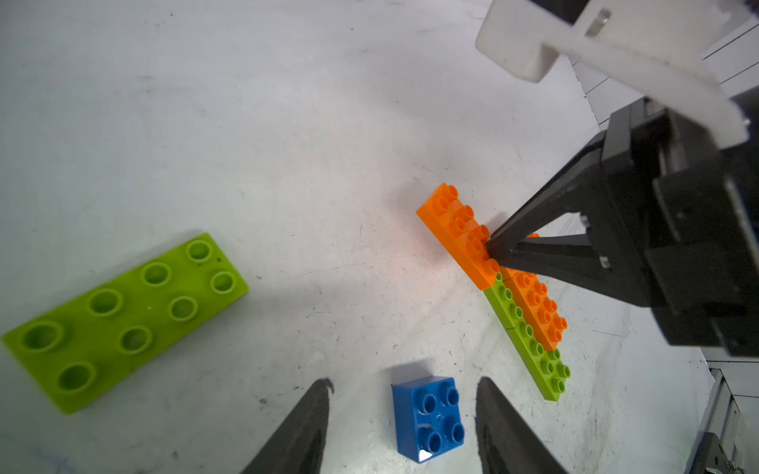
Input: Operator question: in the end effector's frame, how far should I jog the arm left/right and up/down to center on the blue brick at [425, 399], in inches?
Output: Right: 0.7 inches, then down: 1.7 inches.
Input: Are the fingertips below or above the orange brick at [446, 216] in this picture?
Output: Below.
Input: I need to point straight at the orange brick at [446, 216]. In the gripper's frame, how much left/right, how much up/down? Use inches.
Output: Right: 1.4 inches, then up: 0.9 inches.
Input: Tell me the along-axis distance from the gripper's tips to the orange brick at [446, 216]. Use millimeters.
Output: 92 millimeters.
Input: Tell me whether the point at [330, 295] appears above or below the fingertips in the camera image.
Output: Above.
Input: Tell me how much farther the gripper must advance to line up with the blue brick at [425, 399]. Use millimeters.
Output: 24 millimeters.
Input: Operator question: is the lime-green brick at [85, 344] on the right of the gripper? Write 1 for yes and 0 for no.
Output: 0
